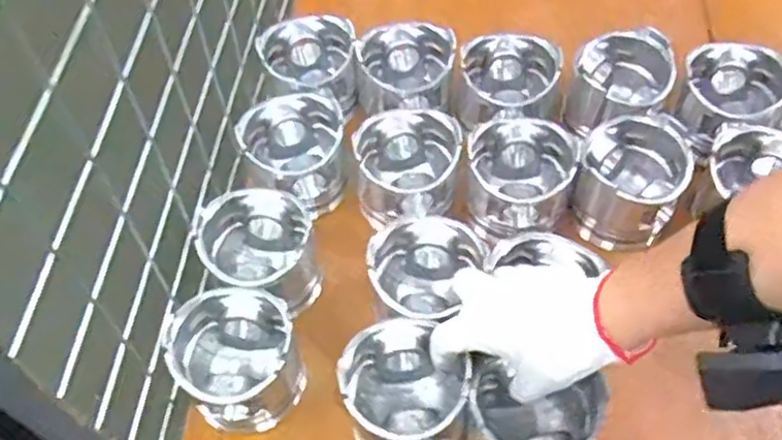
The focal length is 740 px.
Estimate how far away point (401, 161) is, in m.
0.613
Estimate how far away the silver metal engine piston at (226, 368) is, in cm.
56.7
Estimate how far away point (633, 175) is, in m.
0.602
